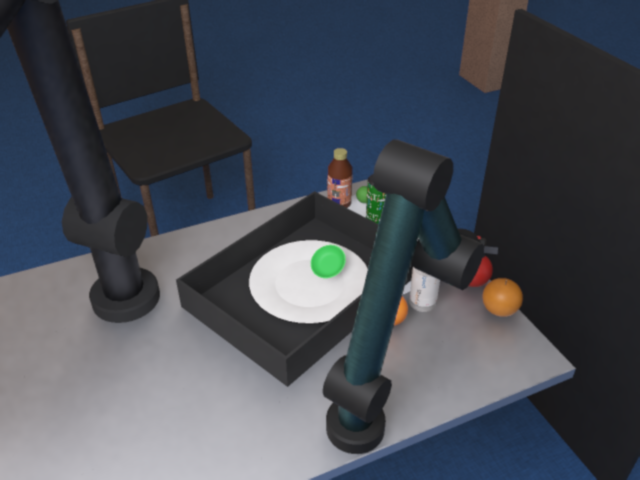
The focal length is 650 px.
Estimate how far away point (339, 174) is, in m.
1.497
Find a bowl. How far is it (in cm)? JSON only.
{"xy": [328, 261], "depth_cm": 138.2}
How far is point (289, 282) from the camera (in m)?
1.354
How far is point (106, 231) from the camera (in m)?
1.143
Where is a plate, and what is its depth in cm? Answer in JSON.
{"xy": [300, 288], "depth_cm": 133.9}
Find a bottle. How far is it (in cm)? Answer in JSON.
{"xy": [340, 178], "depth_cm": 150.3}
